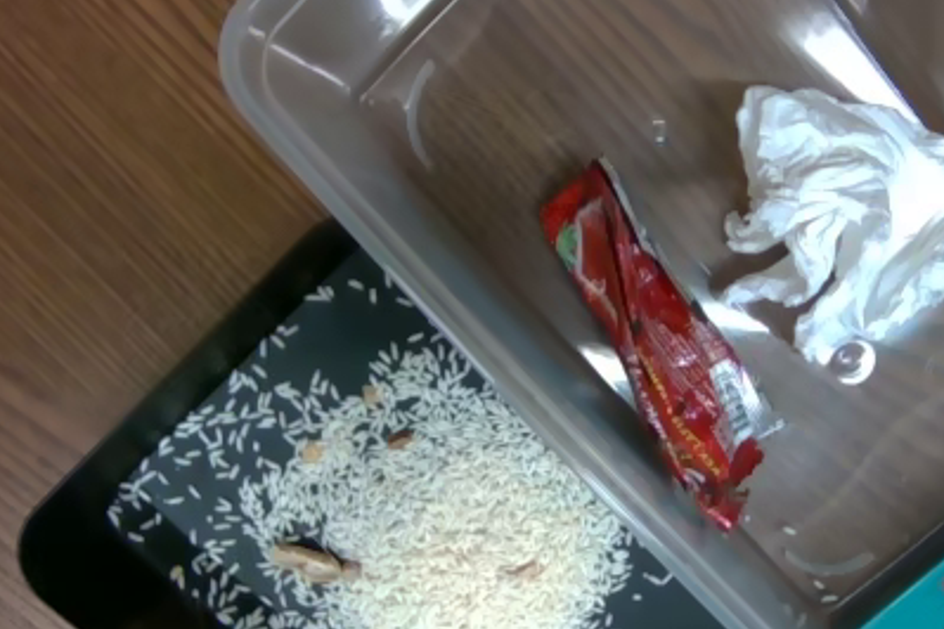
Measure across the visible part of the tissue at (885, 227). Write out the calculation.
Real size ≈ 8.0 cm
Edges: (874, 341), (897, 112)
Size in pixels = √((897 − 874)² + (341 − 112)²) = 230 px
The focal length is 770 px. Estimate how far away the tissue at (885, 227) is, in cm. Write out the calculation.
Depth = focal length × real size ÷ size in pixels = 770 × 8.0 ÷ 230 = 26.8 cm
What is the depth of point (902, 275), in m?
0.263
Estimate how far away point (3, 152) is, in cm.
27.8
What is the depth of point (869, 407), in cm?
31.8
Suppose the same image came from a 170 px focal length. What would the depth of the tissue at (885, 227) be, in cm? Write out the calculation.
Depth = focal length × real size ÷ size in pixels = 170 × 8.0 ÷ 230 = 5.9 cm
